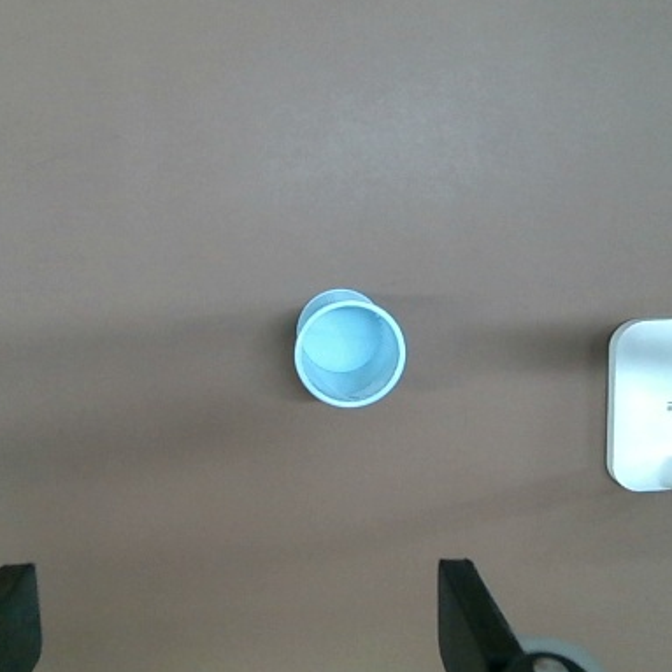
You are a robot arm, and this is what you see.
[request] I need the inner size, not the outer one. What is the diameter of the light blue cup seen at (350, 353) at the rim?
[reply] 82 mm
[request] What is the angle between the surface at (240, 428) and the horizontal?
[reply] 0°
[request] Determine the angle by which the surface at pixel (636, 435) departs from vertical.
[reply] 86°
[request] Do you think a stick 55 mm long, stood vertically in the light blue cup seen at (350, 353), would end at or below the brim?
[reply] yes
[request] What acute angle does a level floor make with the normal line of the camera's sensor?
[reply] 80°
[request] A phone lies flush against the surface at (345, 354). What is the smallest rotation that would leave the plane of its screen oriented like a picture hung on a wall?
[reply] 89°
